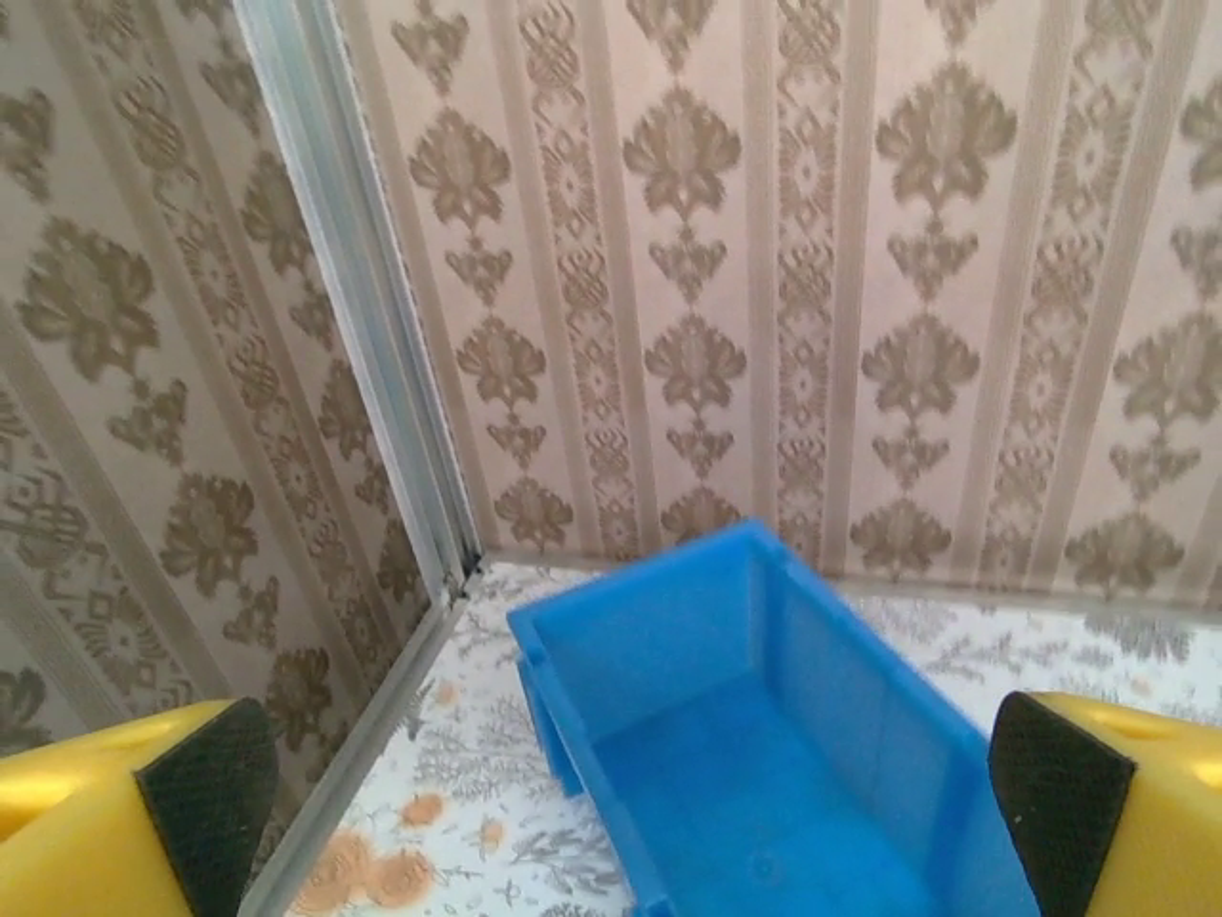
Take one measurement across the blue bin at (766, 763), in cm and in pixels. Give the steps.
Real span ≈ 14.9 cm
Edge pixels: (605, 828), (943, 699)
Span in pixels = √((943 - 605)² + (828 - 699)²) = 362 px
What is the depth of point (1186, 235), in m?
0.384
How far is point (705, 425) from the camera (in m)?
0.523
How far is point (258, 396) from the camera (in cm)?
43.6
